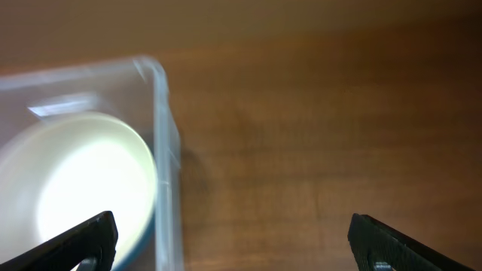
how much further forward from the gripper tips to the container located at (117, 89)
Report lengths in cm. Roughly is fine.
23 cm more.

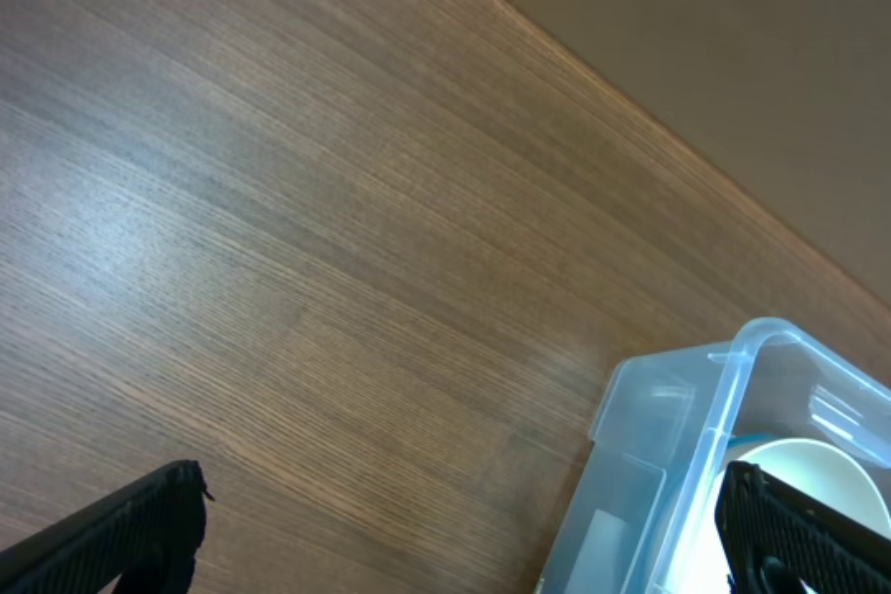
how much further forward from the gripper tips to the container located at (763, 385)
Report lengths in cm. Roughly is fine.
21 cm more.

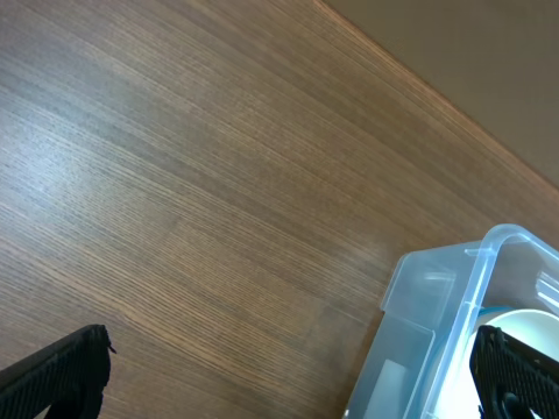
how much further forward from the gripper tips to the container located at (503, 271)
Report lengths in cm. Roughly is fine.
21 cm more.

